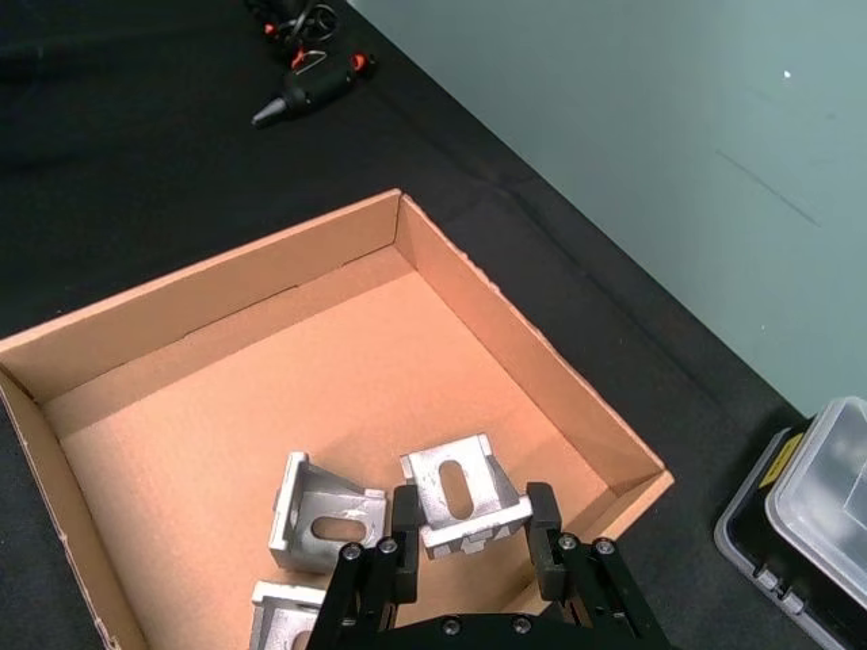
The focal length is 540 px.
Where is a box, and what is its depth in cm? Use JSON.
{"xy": [344, 339], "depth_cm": 28.1}
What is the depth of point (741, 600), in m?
0.242
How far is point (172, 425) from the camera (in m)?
0.239
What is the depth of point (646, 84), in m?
0.578
